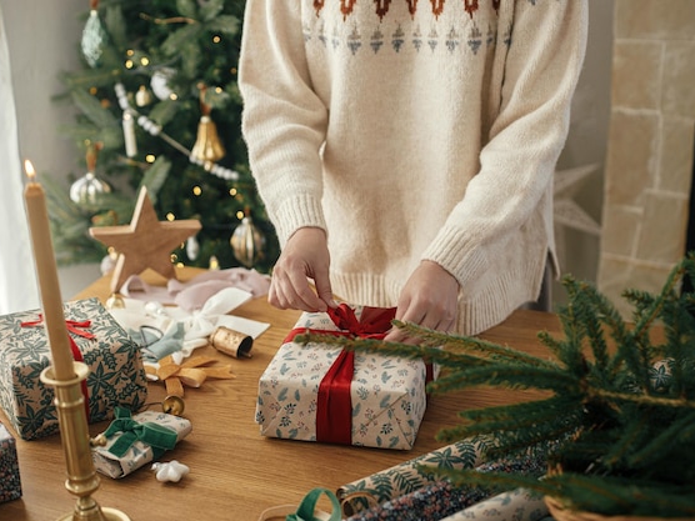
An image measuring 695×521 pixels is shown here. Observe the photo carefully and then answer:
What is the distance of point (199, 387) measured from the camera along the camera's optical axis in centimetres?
122

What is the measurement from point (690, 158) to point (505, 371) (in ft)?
6.56

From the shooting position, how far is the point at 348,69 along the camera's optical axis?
139 cm

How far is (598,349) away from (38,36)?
93.2 inches

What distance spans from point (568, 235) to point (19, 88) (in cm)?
178

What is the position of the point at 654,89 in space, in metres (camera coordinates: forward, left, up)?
(2.41, -0.87, 0.49)

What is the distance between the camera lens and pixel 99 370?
1.12 m

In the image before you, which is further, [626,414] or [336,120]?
[336,120]

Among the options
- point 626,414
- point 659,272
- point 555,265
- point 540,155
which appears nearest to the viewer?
point 626,414

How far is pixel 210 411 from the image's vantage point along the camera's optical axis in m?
1.16

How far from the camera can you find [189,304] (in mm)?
1482

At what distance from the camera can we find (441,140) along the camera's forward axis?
138cm

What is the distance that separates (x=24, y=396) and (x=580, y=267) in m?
2.08

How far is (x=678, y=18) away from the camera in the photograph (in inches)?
91.6

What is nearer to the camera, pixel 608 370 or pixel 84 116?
pixel 608 370

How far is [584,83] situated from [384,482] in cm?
194

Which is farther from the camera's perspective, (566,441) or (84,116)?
(84,116)

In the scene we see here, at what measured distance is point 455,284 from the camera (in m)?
1.21

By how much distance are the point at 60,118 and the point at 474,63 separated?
1.86 metres

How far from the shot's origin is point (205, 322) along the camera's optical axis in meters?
1.38

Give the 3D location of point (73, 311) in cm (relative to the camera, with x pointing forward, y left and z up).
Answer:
(122, 40, -7)

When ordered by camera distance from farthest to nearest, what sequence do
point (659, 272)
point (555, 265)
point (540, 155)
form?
point (659, 272) → point (555, 265) → point (540, 155)

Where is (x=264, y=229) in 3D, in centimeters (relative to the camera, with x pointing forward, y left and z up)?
(280, 27, 10)
